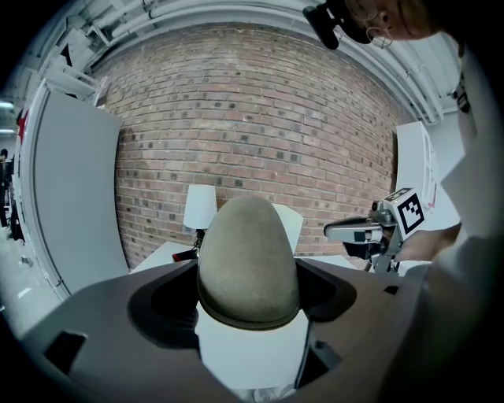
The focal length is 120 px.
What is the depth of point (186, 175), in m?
0.588
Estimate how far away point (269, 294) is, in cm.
5.7
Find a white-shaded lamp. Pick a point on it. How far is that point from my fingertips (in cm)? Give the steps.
Where the fingertips would meet: at (259, 256), depth: about 11.0 cm
White-shaded lamp: at (200, 212), depth: about 46.4 cm
Ahead = object depth - fingertip depth = 46.4 - 11.0 = 35.4 cm
Right of the fingertips: about -21.6 cm
Down from the fingertips: about -1.1 cm
Total distance = sqrt(ahead^2 + right^2 + down^2) = sqrt(35.4^2 + (-21.6)^2 + (-1.1)^2) = 41.5 cm
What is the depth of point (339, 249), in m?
0.752
